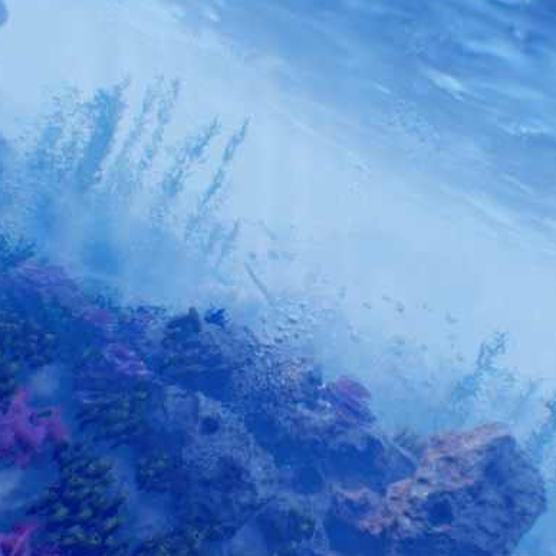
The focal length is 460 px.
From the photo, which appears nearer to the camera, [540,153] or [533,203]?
[540,153]

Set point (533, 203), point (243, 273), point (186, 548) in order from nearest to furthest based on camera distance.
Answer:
1. point (186, 548)
2. point (533, 203)
3. point (243, 273)

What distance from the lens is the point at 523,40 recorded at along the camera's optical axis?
12.0 m

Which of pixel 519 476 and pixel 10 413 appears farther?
pixel 519 476

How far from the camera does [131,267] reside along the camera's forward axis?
2132 centimetres

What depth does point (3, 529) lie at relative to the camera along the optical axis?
234 inches

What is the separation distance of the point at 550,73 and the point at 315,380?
10470 mm

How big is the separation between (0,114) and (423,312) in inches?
1590

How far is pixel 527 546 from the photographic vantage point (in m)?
13.7

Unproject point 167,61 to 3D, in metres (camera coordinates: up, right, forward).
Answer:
(22.25, -11.37, 49.69)

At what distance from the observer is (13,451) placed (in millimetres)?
6630

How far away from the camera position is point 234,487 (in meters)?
7.58

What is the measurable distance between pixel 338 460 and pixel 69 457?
548 centimetres

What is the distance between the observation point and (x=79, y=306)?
11081 mm

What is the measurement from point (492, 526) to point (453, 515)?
66cm

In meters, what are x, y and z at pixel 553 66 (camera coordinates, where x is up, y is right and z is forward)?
(5.49, 7.26, 12.29)

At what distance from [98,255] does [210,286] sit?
4.79m

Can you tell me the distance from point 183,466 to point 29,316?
4170 millimetres

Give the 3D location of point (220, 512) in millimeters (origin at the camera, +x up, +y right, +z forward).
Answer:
(-3949, -957, 7484)

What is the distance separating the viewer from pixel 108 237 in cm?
2277

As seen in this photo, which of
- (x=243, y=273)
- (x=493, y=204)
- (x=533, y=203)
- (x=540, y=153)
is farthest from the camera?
(x=243, y=273)

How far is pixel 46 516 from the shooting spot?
6.37 metres

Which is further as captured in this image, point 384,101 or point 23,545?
point 384,101
